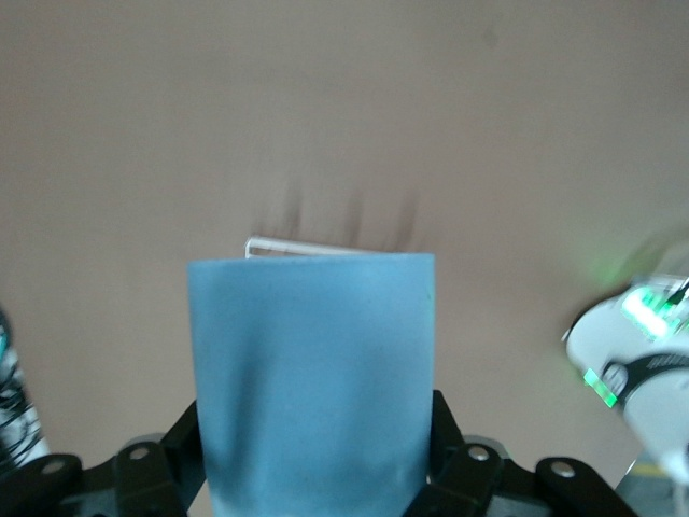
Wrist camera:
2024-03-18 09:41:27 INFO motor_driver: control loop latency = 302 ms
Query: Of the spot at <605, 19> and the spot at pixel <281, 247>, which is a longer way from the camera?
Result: spot at pixel <281, 247>
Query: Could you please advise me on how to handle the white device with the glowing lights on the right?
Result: Please handle it gently, and avoid knocking it or pulling on any attached cables.
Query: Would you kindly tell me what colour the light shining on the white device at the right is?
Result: The light is green.
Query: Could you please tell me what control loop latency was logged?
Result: 302 ms
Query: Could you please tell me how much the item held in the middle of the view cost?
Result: I'm afraid the photo can't tell me what it cost.
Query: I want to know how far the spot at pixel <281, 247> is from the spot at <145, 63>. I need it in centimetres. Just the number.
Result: 28.3
